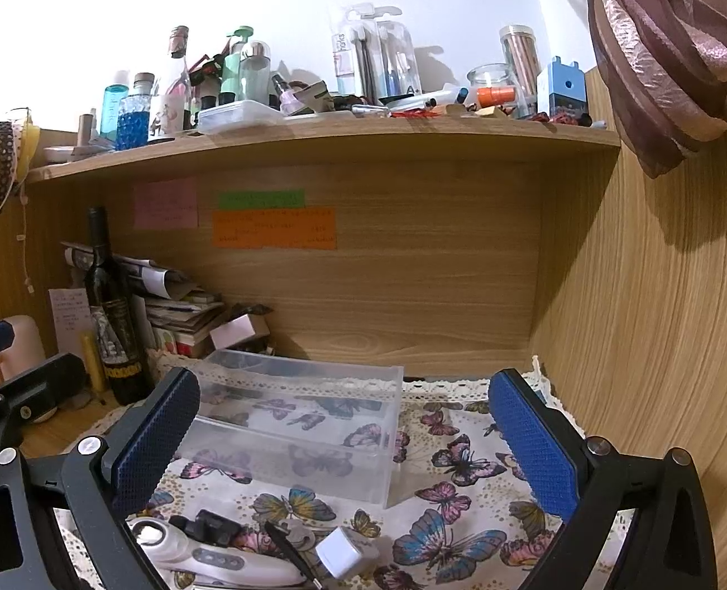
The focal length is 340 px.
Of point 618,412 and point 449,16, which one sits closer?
point 618,412

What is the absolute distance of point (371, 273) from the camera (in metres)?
0.520

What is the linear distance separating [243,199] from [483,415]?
475 mm

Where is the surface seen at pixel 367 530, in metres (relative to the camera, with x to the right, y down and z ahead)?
(0.006, 0.210, 0.255)

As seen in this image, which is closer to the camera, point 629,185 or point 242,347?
point 629,185

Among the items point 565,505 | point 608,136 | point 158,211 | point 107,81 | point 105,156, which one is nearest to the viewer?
point 565,505

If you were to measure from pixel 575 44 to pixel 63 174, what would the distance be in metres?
0.731

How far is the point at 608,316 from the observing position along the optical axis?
0.952 ft

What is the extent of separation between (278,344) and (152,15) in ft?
2.381

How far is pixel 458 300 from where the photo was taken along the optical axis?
1.699 ft

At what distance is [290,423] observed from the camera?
1.344 ft

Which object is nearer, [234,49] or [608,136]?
[608,136]

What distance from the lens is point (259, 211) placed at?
1.666ft

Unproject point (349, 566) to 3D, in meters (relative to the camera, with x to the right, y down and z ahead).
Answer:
(-0.007, 0.194, 0.189)

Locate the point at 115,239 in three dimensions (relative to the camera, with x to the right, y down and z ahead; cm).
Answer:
(-48.1, -10.3, 53.8)

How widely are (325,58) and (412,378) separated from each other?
52.0 cm

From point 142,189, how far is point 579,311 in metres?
0.706

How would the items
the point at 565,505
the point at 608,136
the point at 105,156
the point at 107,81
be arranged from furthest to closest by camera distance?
1. the point at 107,81
2. the point at 105,156
3. the point at 608,136
4. the point at 565,505

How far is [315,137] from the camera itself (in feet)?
0.888

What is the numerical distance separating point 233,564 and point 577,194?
19.98 inches

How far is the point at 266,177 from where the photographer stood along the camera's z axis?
0.491 metres

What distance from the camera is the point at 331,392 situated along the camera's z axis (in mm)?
482

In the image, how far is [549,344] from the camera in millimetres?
433
